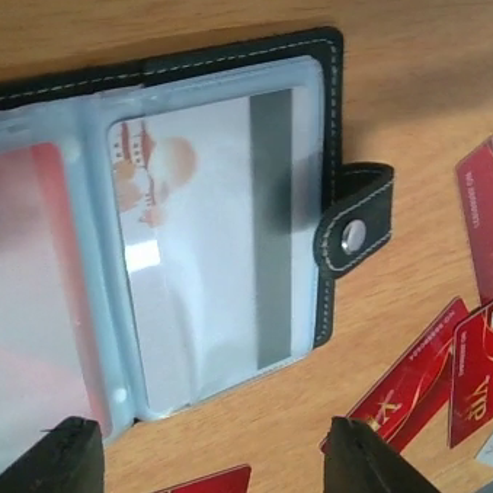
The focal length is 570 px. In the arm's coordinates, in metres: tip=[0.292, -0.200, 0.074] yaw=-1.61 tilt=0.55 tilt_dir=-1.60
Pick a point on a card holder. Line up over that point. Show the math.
Card holder: pixel (186, 237)
Spot straight below the gripper: (99, 302)
Error right in the picture: about 0.024 m
Error up in the picture: about 0.012 m
Picture right, in the arm's axes = (cos(yaw), sin(yaw)) = (cos(-1.61), sin(-1.61)) = (-0.039, -0.999)
Picture up, in the arm's axes = (-sin(yaw), cos(yaw)) = (0.999, -0.039)
Move = error right * picture right + error up * picture up = 0.024 * (-0.039, -0.999) + 0.012 * (0.999, -0.039) = (0.011, -0.024) m
Target = tip + move = (0.292, -0.200) + (0.011, -0.024) = (0.303, -0.224) m
Length of the move = sqrt(0.011^2 + (-0.024)^2) = 0.026 m
Lined up before the move (within 0.02 m)? 0.026 >= 0.02, so no
